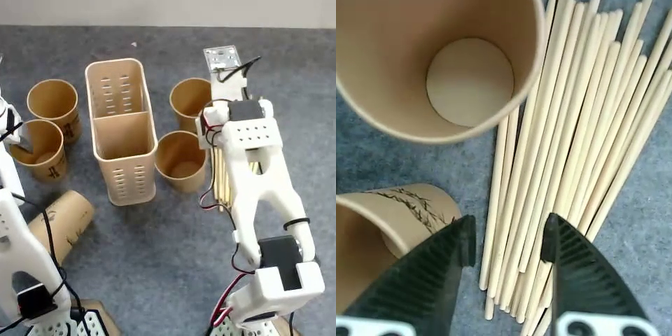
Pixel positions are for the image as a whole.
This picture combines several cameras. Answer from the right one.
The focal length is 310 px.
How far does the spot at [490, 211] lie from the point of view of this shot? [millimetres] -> 195
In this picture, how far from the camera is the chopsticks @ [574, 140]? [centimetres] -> 19.1
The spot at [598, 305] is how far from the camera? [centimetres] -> 8.3
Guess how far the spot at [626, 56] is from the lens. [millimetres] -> 190
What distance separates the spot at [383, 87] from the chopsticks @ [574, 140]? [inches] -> 4.4
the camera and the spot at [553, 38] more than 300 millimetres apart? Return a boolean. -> False
